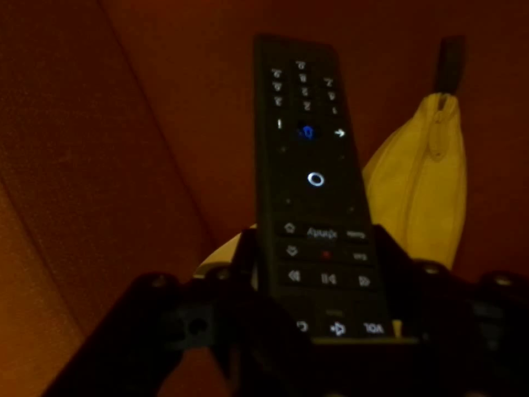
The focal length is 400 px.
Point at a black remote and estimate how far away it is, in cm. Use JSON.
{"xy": [318, 266], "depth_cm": 14.1}
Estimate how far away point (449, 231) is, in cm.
30.3
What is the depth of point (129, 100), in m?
0.377
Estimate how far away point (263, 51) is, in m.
0.191
